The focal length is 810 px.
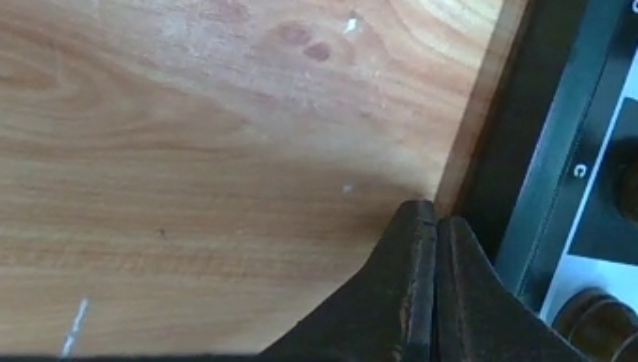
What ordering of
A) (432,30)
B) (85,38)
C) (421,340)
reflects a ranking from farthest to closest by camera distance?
(432,30), (85,38), (421,340)

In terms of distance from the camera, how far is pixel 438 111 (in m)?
0.146

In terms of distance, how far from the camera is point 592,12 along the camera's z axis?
14.0cm

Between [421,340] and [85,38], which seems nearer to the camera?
[421,340]

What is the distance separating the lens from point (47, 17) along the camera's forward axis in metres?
0.113

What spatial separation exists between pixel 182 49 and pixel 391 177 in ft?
0.147

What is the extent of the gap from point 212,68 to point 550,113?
0.199 ft

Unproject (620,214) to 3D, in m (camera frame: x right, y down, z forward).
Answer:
(0.061, 0.007, 0.157)

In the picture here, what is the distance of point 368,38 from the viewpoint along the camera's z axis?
135 millimetres

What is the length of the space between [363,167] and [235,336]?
0.036 metres

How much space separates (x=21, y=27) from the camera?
0.367 ft

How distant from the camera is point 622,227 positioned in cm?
15.9

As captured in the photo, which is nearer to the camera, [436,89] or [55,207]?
[55,207]

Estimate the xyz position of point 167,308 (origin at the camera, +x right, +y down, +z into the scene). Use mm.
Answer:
(-23, 20, 136)

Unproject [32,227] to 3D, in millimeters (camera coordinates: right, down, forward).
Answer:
(-40, 6, 122)

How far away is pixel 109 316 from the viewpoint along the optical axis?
0.132 m

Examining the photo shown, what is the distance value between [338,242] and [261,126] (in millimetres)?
27

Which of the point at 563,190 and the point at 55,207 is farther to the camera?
the point at 563,190

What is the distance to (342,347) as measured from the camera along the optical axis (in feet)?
0.275

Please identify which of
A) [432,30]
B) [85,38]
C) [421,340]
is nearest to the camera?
[421,340]

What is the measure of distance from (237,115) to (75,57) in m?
0.025

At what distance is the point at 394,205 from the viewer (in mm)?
149

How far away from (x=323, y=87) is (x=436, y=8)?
2.5cm
